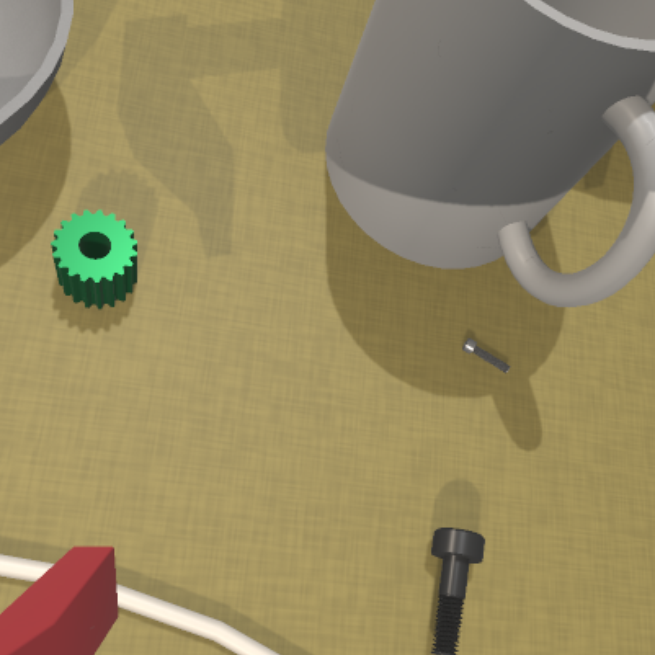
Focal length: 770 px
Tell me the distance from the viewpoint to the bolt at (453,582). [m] 0.213 meters.
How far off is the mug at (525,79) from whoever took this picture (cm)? 17.8 centimeters.
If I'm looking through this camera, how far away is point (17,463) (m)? 0.210 meters.
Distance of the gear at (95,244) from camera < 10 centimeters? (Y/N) N.
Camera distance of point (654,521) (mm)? 246 millimeters.
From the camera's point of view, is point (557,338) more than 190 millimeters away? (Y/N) Y.
